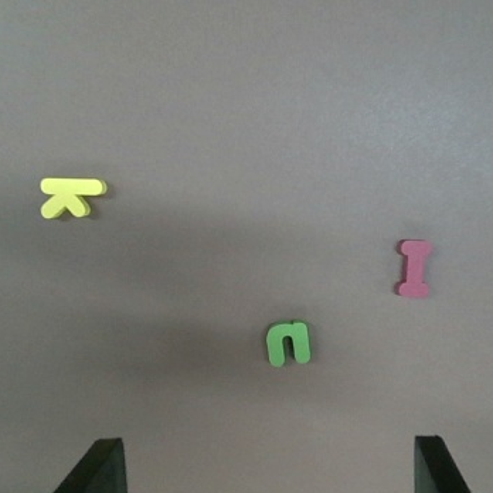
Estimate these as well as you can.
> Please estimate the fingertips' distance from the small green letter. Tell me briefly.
I estimate 5.6 inches.
